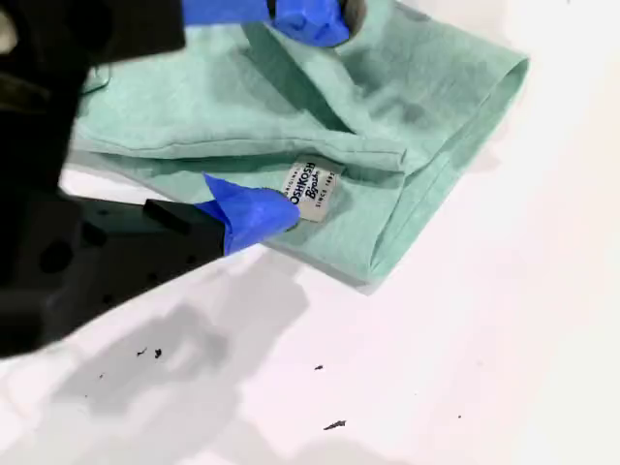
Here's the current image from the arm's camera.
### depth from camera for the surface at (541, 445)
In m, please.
About 0.088 m

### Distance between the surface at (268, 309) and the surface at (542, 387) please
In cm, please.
About 7.5 cm

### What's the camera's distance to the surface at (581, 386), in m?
About 0.089 m

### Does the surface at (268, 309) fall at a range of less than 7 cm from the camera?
No

